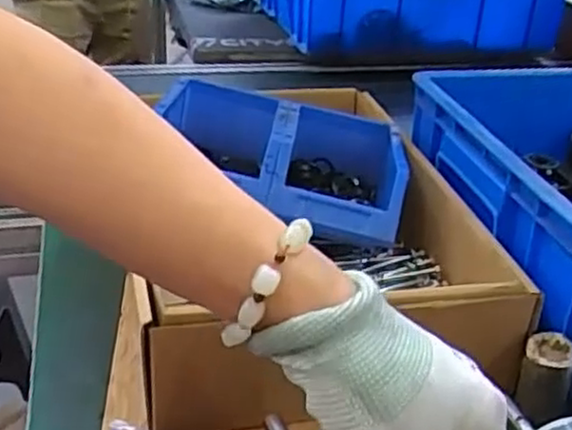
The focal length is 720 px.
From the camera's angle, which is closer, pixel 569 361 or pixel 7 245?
pixel 569 361

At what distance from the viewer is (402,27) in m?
1.21

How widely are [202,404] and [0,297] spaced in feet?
2.60

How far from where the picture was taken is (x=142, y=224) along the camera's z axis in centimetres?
28.5

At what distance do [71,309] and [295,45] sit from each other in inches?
28.97

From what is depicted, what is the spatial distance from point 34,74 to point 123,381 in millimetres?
290

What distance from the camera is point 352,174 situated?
691 mm

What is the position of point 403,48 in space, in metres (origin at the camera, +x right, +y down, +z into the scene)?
(0.199, -0.282, 1.220)

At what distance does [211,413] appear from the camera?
46.9 cm

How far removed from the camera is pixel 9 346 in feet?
4.44

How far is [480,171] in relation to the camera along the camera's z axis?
1.892 ft

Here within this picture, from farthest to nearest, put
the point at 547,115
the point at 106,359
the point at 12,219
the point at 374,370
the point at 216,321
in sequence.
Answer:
1. the point at 547,115
2. the point at 12,219
3. the point at 106,359
4. the point at 216,321
5. the point at 374,370

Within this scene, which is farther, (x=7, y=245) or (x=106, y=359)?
(x=7, y=245)

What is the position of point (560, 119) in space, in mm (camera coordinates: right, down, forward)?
(308, -107, 805)

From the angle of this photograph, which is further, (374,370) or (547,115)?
(547,115)

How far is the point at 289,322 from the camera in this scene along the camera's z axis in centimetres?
27.4

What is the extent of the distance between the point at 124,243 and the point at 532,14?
111.4 centimetres

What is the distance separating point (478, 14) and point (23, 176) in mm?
1070

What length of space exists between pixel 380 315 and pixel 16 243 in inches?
21.01

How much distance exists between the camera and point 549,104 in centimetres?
78.3

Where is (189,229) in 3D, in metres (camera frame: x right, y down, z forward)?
(-0.038, 0.006, 0.284)

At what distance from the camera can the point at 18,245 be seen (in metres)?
0.72

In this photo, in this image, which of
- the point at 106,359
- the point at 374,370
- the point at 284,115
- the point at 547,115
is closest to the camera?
the point at 374,370
